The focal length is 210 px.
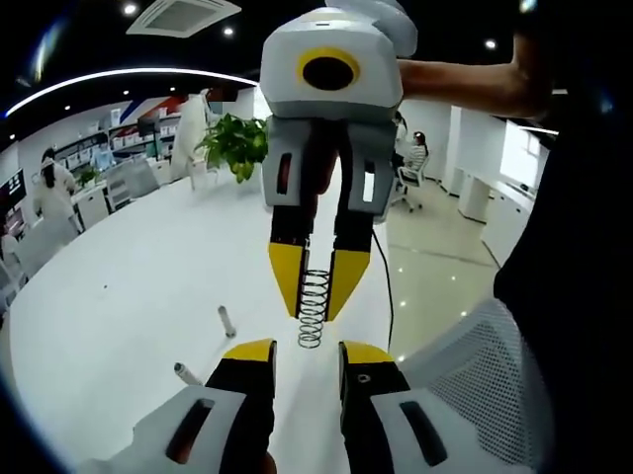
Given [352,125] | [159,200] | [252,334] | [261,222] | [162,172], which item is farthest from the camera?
[162,172]

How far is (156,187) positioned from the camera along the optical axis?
5.968 feet

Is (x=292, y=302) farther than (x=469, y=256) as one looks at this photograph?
No

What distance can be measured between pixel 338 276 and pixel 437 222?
3.075 meters

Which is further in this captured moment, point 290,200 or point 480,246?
point 480,246

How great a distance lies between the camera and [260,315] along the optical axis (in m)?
0.309

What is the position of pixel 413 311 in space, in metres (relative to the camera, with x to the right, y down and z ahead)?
(0.736, 0.469, 1.319)

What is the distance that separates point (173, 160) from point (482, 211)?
410.0 cm

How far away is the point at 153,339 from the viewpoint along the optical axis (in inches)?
9.34

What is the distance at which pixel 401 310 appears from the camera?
4.377 feet

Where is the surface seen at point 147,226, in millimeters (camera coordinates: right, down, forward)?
(-563, -68, 558)

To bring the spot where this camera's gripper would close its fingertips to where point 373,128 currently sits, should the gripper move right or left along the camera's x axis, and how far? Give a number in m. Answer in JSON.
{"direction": "right", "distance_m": 0.035}

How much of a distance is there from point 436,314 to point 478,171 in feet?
12.380

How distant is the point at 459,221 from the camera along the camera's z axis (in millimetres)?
2703

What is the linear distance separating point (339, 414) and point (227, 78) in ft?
21.125

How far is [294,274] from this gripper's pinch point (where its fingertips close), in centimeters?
4.5

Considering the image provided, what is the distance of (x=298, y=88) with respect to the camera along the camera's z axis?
0.277 ft

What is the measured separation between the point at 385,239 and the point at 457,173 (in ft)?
14.131

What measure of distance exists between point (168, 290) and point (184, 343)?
13.6cm

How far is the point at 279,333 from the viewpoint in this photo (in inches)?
11.14

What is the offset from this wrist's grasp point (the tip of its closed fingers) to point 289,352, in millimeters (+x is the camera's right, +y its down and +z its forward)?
(-33, 85, 142)

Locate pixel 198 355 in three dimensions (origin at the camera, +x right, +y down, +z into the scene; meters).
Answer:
(-0.159, 0.153, 0.235)

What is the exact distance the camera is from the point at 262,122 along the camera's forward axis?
65.8 centimetres

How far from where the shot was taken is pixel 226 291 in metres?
0.347

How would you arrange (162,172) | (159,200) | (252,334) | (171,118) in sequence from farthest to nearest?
(171,118) > (162,172) > (159,200) > (252,334)

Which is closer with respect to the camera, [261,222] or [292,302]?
[292,302]

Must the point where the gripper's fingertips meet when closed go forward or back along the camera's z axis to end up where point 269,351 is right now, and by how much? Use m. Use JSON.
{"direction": "back", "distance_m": 0.023}
